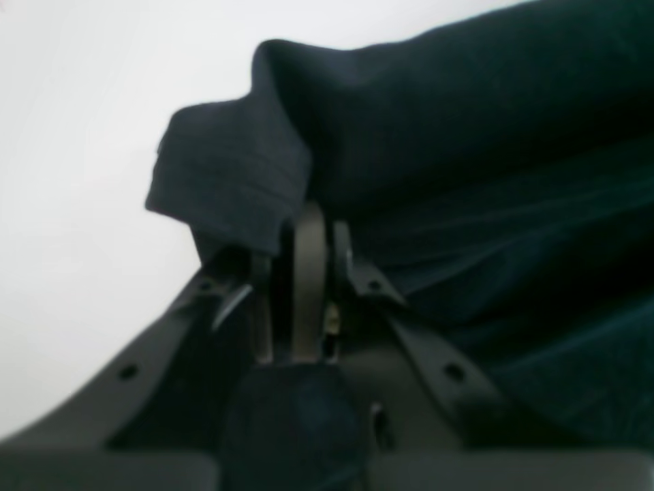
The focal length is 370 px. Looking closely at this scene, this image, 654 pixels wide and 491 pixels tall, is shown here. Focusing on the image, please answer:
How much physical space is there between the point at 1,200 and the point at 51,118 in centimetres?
6.4

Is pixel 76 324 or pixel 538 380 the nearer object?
pixel 538 380

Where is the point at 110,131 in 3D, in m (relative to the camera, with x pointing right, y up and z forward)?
(-0.114, 0.060, 0.185)

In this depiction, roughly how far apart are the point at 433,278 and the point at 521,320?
36mm

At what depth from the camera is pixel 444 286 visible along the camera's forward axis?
0.141 metres

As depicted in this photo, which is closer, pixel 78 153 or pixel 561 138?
pixel 561 138

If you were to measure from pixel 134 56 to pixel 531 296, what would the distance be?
8.12 inches

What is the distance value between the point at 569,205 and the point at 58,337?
271 millimetres

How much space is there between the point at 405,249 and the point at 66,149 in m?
0.188

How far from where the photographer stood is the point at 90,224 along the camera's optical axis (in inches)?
7.74

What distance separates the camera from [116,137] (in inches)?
7.28

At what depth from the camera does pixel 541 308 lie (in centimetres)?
14.2

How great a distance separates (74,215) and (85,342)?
0.077 meters

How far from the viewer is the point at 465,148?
134mm

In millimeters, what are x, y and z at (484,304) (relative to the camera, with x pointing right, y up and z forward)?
(58, -22, 141)

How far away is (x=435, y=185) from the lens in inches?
5.49

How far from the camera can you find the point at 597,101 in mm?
126

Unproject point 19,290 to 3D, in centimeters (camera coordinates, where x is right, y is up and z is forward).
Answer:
(-19.4, -2.8, 21.6)

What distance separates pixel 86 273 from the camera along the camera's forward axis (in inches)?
7.98

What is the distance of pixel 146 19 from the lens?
17.2 cm
